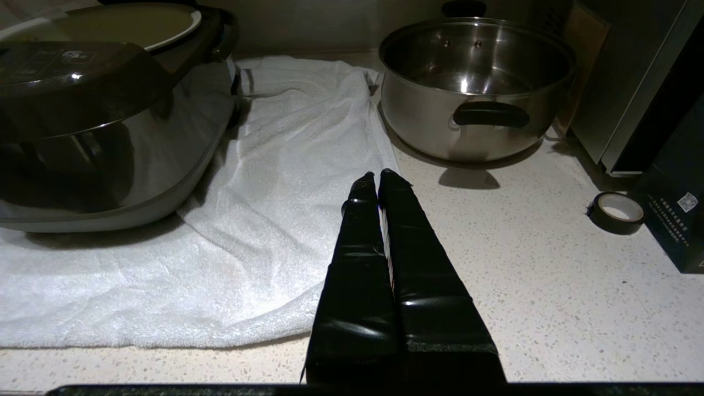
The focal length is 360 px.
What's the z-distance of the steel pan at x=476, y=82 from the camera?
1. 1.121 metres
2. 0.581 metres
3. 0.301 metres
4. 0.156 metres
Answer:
2
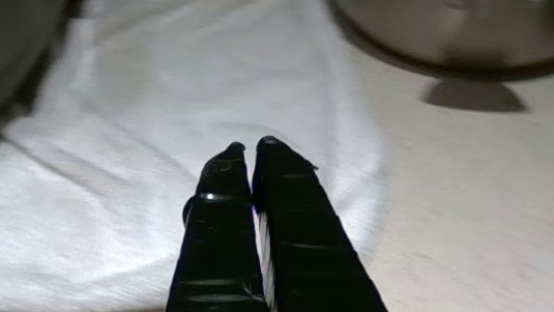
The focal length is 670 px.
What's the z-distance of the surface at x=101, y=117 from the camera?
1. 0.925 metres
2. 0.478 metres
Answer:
2
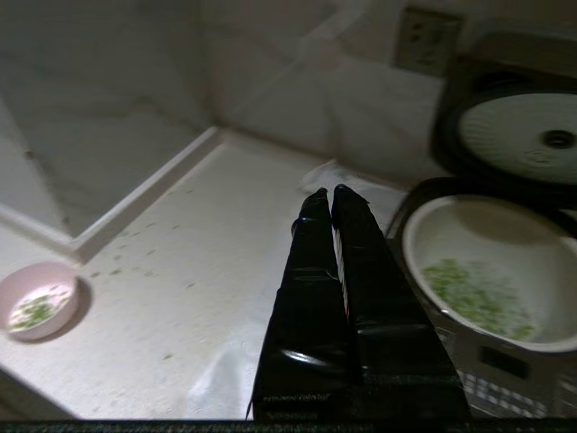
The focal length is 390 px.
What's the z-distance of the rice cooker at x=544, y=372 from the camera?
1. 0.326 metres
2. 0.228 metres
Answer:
1
